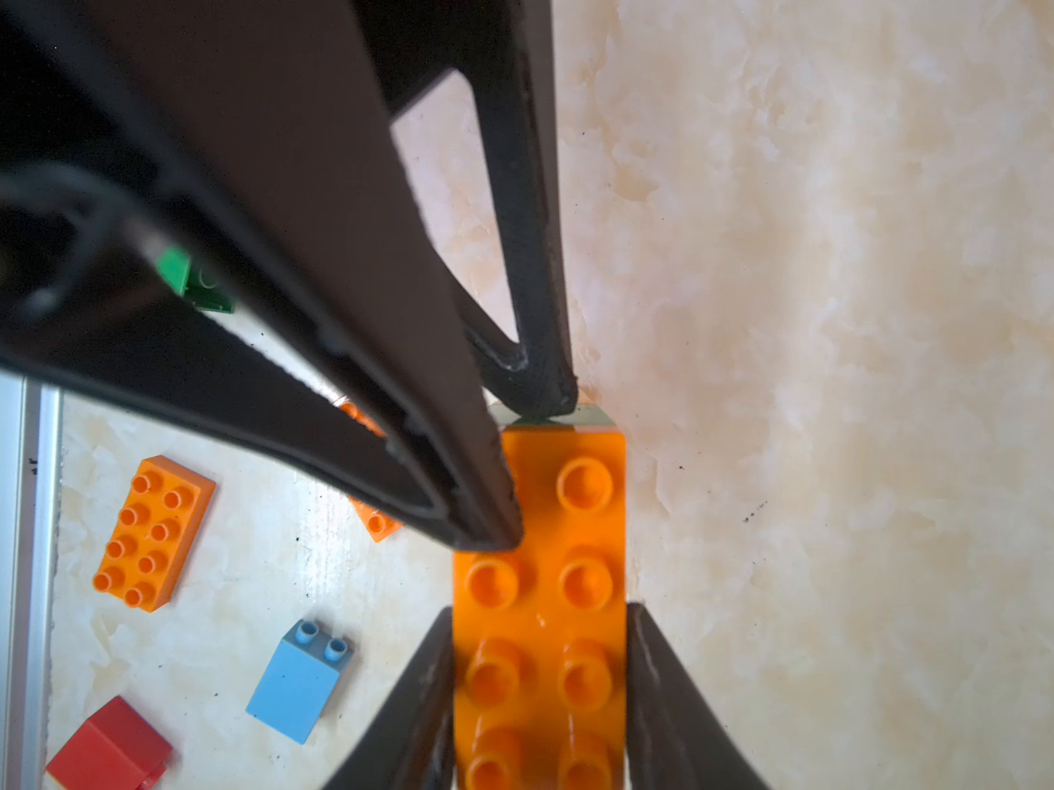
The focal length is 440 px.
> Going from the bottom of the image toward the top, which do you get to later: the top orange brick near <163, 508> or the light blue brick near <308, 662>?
the top orange brick
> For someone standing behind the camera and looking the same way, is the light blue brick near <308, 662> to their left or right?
left
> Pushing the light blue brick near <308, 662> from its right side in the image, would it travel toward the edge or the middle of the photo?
the edge
